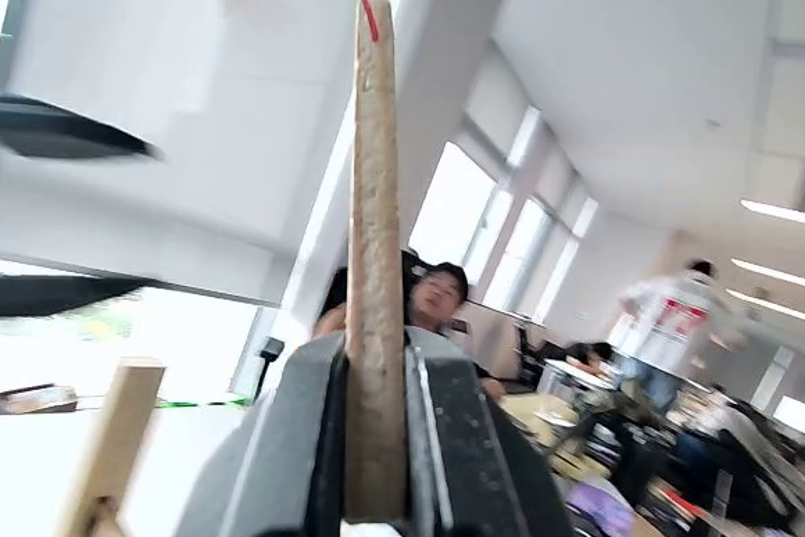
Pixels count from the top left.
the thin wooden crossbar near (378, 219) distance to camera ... 3.7 inches
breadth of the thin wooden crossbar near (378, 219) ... 0.4 inches
